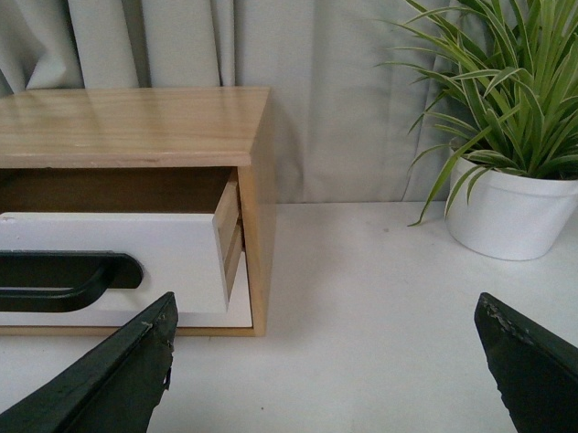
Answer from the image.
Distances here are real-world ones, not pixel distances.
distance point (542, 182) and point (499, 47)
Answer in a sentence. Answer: Between point (542, 182) and point (499, 47), the distance is 18.1cm.
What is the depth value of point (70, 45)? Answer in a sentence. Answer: Point (70, 45) has a depth from the camera of 50.2cm.
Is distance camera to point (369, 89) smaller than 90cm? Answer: yes
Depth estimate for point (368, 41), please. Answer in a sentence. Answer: Point (368, 41) sits 50.7cm from the camera.
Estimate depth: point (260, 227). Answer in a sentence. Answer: Point (260, 227) has a depth from the camera of 33.7cm.
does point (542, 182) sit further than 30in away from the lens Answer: no
